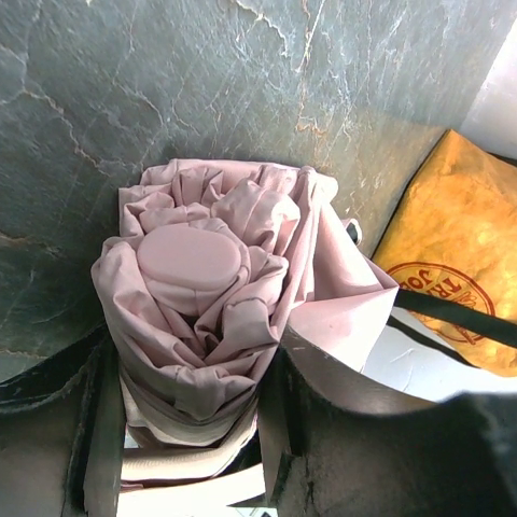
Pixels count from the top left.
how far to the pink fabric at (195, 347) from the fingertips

4.6 cm

